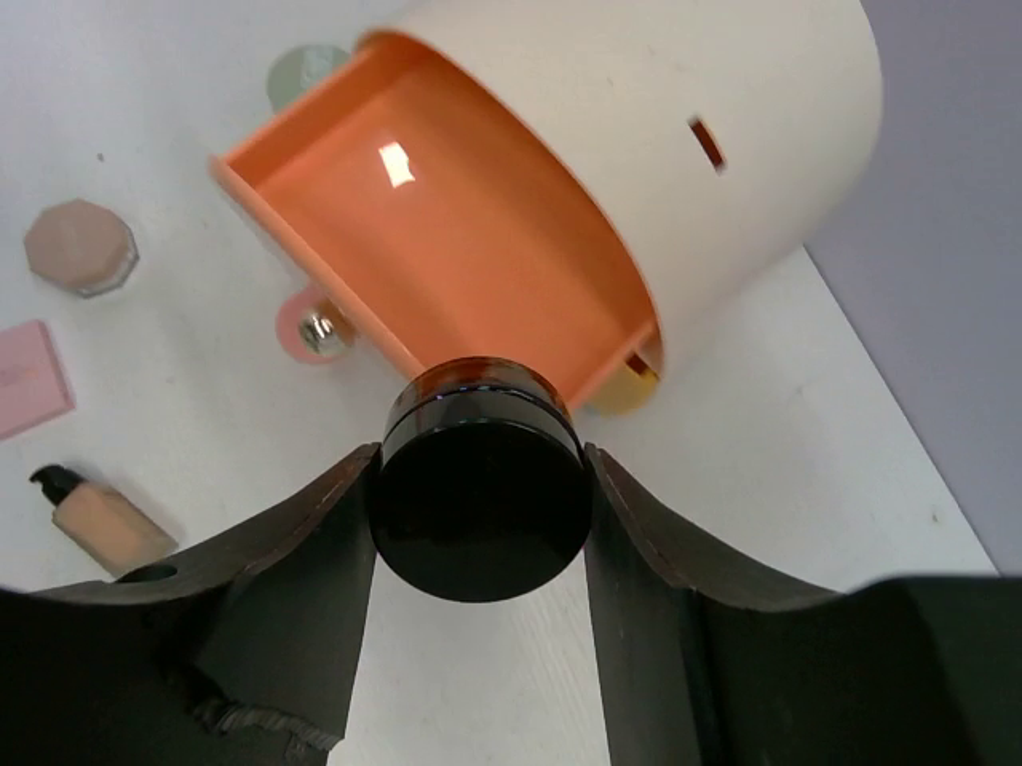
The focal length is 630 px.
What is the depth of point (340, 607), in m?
0.11
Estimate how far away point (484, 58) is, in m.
0.23
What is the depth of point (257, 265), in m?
0.48
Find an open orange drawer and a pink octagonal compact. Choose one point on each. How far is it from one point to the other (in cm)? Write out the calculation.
Open orange drawer: pixel (430, 240), depth ≈ 29.7 cm
Pink octagonal compact: pixel (82, 246), depth ≈ 44.5 cm
Difference in the image plane ≈ 27.2 cm
Depth difference = 44.5 - 29.7 = 14.8 cm
Distance = √(difference in the image plane² + depth difference²) = √(27.2² + 14.8²) = 31.0 cm
